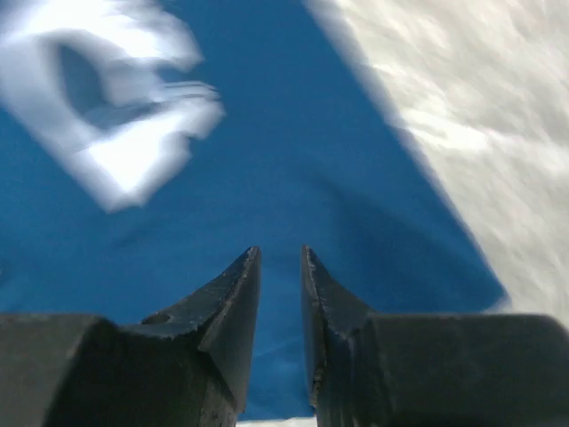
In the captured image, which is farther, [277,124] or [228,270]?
[277,124]

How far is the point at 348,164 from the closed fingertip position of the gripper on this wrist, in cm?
10.9

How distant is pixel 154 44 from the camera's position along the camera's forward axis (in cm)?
23.2

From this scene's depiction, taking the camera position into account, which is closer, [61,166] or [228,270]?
[228,270]

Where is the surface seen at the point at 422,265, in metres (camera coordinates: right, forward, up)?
(0.093, 0.245, -0.038)

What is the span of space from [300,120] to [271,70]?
37 mm

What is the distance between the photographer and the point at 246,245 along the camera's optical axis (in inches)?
10.14

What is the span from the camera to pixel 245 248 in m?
0.258

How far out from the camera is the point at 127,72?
0.778 ft

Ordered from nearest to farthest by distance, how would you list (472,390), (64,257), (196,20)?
(472,390) < (196,20) < (64,257)

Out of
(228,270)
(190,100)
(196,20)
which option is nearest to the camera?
(228,270)

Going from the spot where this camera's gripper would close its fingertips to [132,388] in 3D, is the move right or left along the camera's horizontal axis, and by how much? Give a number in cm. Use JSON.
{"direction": "left", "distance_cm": 1.6}

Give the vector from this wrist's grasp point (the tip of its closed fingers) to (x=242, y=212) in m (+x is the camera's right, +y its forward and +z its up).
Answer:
(-0.030, 0.102, 0.018)

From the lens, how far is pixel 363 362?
0.046 metres

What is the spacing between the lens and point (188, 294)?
26.9 cm

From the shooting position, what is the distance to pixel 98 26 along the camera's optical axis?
0.231 metres

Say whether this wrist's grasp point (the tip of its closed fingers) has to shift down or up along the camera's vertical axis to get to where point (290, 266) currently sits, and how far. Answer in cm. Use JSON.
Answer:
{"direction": "down", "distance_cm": 2.2}

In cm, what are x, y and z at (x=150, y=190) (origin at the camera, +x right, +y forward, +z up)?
(-10.3, 25.4, 1.5)

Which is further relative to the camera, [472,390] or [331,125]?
[331,125]

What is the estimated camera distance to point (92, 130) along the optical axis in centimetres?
24.7

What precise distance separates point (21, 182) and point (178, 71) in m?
0.145

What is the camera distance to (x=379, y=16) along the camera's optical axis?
22.4 cm

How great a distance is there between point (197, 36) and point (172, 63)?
0.091 ft

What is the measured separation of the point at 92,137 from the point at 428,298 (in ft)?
0.876

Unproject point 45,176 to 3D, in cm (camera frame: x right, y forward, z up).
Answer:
(-18.1, 25.5, 2.6)

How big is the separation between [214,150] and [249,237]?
0.217ft

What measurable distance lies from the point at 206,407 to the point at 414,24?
24.3 cm
